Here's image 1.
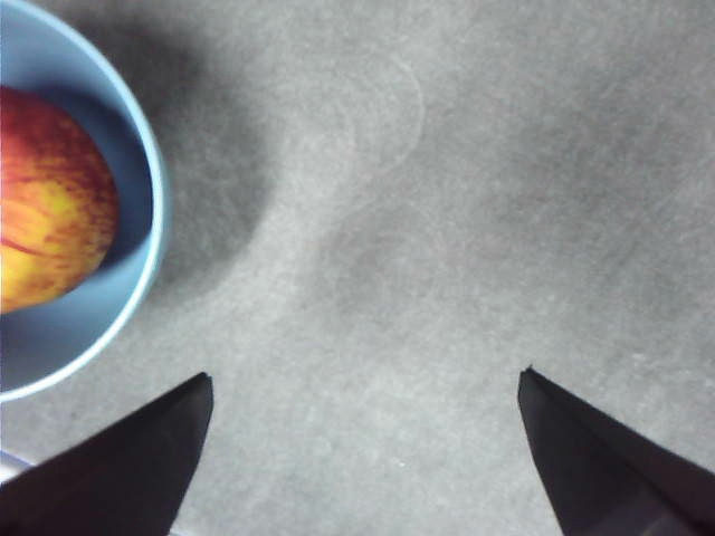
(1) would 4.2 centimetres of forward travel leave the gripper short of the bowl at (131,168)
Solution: yes
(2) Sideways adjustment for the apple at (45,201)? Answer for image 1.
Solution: 9.0 centimetres to the left
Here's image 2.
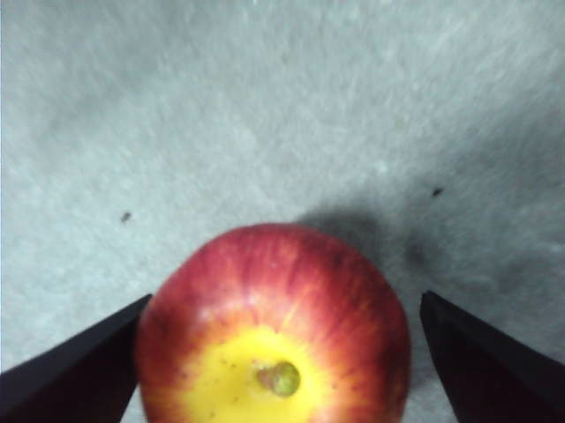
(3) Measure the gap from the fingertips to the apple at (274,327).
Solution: 4.2 centimetres
